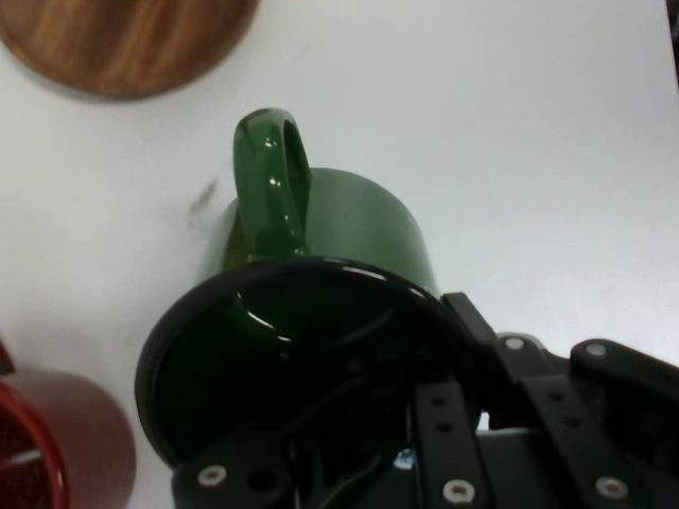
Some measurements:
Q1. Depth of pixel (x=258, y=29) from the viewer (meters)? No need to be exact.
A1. Somewhere near 0.34 m.

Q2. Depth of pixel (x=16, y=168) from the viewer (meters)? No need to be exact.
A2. Somewhere near 0.33 m.

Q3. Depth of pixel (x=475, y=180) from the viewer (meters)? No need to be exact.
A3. Somewhere near 0.32 m.

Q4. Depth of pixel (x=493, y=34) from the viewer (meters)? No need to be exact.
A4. Somewhere near 0.34 m.

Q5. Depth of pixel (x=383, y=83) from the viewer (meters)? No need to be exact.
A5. Somewhere near 0.33 m.

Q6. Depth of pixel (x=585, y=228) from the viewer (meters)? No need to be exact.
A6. Somewhere near 0.32 m.

